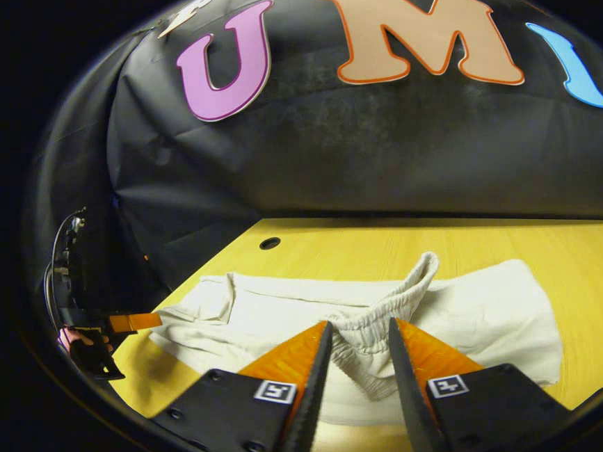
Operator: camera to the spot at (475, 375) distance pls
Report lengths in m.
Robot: From where the picture was taken, the spot at (475, 375) is about 0.046 metres away.
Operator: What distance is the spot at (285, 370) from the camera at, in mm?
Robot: Looking through the camera, the spot at (285, 370) is about 82 millimetres away.
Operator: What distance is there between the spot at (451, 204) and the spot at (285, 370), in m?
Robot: The actual distance between the spot at (451, 204) and the spot at (285, 370) is close to 0.411 metres.
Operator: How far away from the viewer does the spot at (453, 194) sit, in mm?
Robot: The spot at (453, 194) sits 334 millimetres from the camera.
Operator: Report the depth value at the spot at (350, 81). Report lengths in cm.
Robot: Seen from the camera, the spot at (350, 81) lies at a depth of 27.8 centimetres.
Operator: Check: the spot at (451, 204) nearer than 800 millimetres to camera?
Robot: Yep
